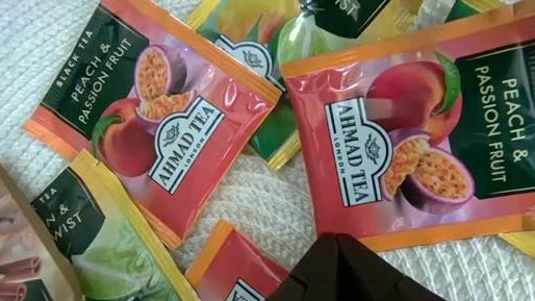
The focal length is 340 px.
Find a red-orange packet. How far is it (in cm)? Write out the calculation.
Pixel: (154, 102)
Endpoints: (110, 167), (199, 36)
Apparent span = sqrt((199 - 110)^2 + (167 - 36)^2) = 158 px
True span: about 5.5 cm
Distance = focal length * true span / apparent span = 340 * 5.5 / 158 = 11.8 cm
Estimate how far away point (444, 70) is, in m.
0.100
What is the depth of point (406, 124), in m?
0.101
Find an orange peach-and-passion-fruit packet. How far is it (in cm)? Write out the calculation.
Pixel: (425, 105)
Endpoints: (410, 33), (454, 238)
Apparent span = sqrt((454 - 410)^2 + (238 - 33)^2) = 210 px
True span: about 6.3 cm
Distance = focal length * true span / apparent span = 340 * 6.3 / 210 = 10.2 cm
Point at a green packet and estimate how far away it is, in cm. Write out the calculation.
Pixel: (133, 285)
Endpoints: (79, 277), (150, 229)
Apparent span = sqrt((150 - 79)^2 + (277 - 229)^2) = 86 px
True span: about 2.9 cm
Distance = focal length * true span / apparent span = 340 * 2.9 / 86 = 11.5 cm
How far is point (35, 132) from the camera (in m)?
0.123
